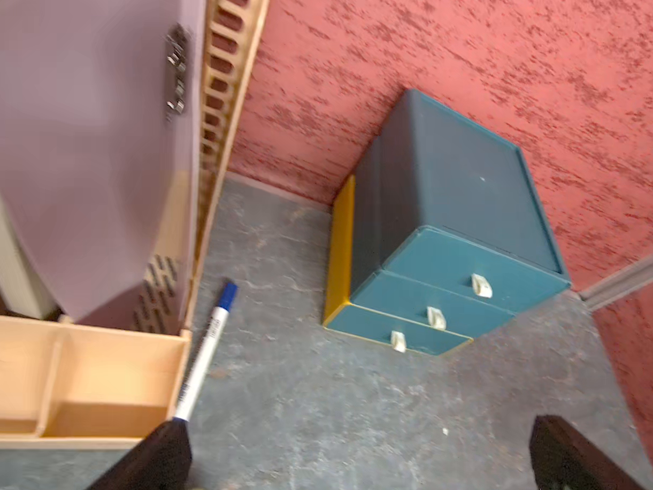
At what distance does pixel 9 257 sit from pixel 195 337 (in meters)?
0.211

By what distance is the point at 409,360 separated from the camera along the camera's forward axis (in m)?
0.499

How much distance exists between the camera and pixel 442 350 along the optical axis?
496 millimetres

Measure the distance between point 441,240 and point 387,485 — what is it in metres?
0.273

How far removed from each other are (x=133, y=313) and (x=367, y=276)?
243 mm

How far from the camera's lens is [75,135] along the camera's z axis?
0.214m

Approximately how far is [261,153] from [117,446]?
365 mm

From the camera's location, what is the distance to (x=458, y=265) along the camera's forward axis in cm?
33.7

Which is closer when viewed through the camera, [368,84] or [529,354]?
[368,84]

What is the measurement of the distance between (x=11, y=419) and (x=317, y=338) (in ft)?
0.912

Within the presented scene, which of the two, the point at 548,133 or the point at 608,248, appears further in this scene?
the point at 608,248

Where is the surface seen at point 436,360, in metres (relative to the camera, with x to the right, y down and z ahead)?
(0.162, 0.157, 0.517)

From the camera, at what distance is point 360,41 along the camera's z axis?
1.299 ft

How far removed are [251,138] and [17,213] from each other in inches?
13.91

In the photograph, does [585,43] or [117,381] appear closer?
[117,381]

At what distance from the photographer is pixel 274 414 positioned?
39.7 centimetres

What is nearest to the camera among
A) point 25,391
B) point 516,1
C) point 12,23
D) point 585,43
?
point 12,23

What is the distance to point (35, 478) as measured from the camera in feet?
1.005

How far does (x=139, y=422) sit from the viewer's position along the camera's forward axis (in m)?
0.340

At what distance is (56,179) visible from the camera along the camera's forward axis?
0.698ft

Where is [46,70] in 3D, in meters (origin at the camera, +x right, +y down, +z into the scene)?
(-0.125, -0.074, 0.172)

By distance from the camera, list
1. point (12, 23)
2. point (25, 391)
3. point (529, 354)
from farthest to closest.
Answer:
point (529, 354), point (25, 391), point (12, 23)

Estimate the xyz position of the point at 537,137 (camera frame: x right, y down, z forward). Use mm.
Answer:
(302, -143, 482)
